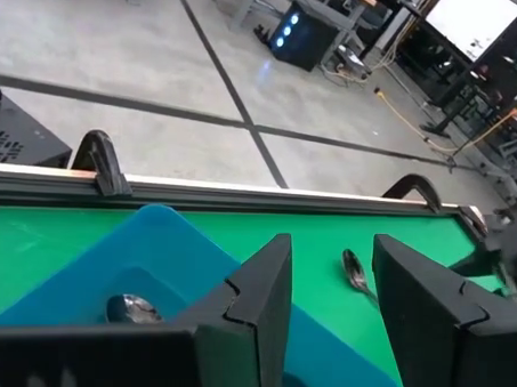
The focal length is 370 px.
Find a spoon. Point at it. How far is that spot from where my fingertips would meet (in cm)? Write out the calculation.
Where the fingertips would meet: pixel (333, 251), depth ≈ 11.0 cm
Spoon: pixel (129, 308), depth ≈ 26.0 cm
Forward = object depth − fingertip depth = 26.0 − 11.0 = 15.0 cm
Right of the fingertips ≈ -13.0 cm
Down from the fingertips ≈ 6.7 cm
Total distance = √(forward² + right² + down²) = √(15.0² + (-13.0)² + 6.7²) = 20.9 cm
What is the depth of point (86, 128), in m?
1.451
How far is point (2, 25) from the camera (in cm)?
158.1
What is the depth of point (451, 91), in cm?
463.0
